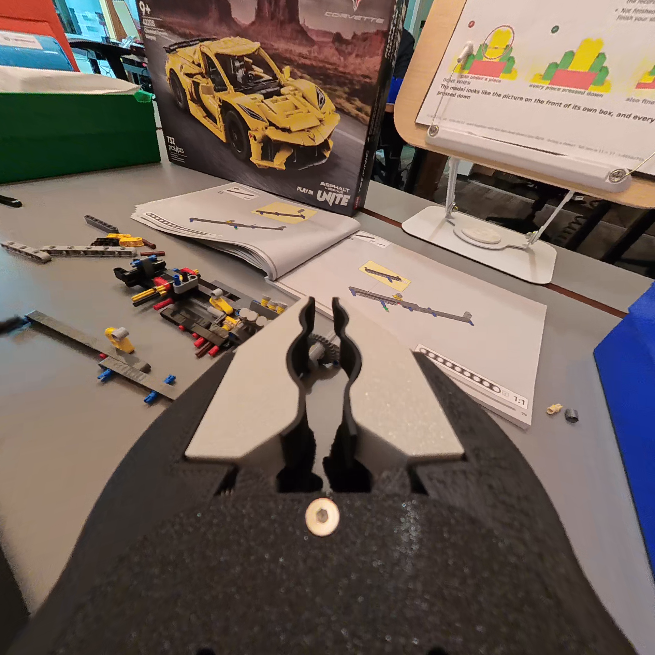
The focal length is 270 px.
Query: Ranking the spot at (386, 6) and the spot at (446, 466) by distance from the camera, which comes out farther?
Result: spot at (386, 6)
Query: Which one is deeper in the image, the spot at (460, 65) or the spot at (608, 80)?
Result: spot at (460, 65)
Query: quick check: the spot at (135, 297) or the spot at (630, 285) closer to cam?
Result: spot at (135, 297)
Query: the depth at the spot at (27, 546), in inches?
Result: 5.1
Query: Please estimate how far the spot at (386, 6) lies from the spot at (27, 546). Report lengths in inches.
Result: 20.7
